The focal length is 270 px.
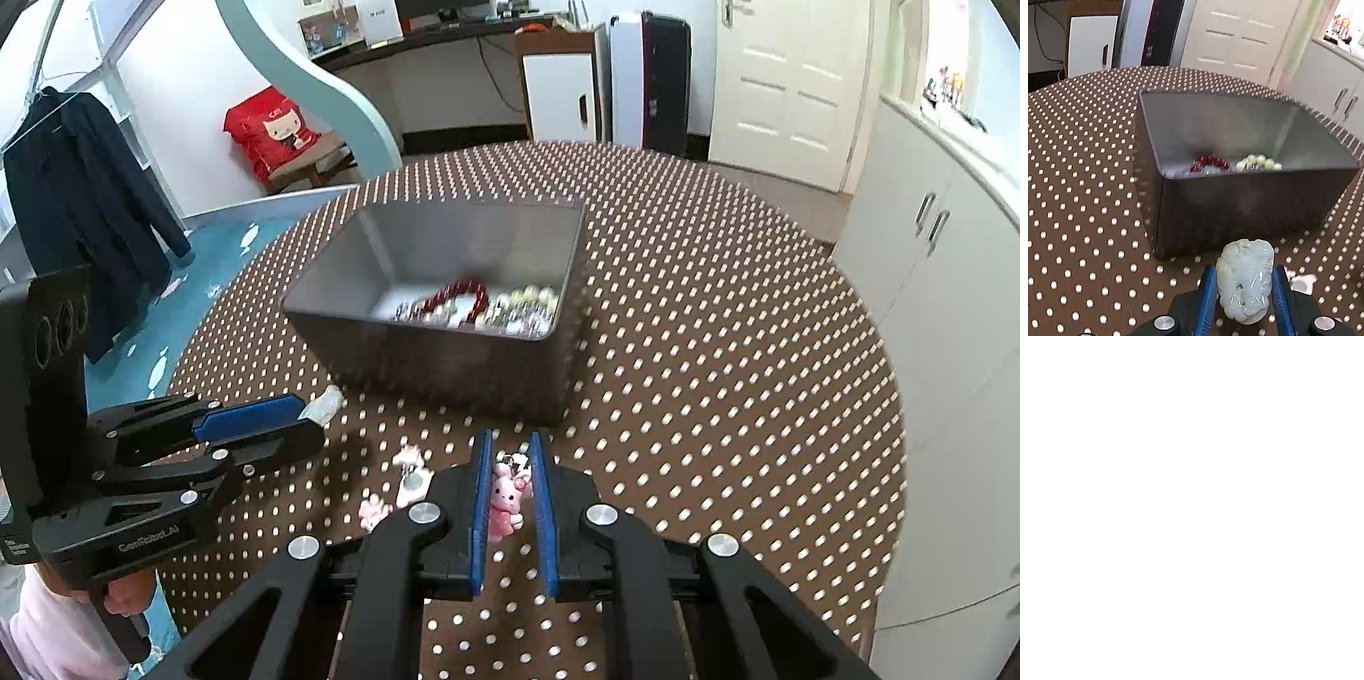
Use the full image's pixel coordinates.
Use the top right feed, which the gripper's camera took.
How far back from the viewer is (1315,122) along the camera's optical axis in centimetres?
20.8

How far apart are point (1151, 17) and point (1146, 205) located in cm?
158.6

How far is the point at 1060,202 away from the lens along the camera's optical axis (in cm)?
17.7

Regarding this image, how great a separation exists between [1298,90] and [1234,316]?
134.8cm

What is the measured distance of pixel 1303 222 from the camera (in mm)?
186

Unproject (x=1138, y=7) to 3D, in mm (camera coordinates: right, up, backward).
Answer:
(-377, 953, -1344)

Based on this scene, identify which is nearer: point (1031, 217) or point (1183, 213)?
point (1183, 213)

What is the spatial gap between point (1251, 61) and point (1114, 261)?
2296 millimetres

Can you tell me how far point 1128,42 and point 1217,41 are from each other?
793 mm

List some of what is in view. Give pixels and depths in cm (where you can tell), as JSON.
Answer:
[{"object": "white carved jade pendant", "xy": [1245, 283], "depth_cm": 11.0}, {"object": "grey rectangular box", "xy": [1244, 204], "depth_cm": 14.5}, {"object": "red bead bracelet", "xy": [1210, 161]}, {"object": "round table", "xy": [1040, 231], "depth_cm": 15.5}]

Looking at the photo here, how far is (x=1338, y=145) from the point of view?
0.183 metres

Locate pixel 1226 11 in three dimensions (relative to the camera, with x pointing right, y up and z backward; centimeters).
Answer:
(18.0, 123.3, -181.1)

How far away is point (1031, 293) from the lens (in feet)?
0.394

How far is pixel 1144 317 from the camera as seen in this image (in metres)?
0.125

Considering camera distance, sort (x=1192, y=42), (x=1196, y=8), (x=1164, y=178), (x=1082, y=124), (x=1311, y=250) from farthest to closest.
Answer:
1. (x=1192, y=42)
2. (x=1196, y=8)
3. (x=1082, y=124)
4. (x=1311, y=250)
5. (x=1164, y=178)

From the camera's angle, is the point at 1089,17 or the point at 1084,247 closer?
the point at 1084,247

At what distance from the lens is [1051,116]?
0.862ft

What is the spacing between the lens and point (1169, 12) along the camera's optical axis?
1.421 m
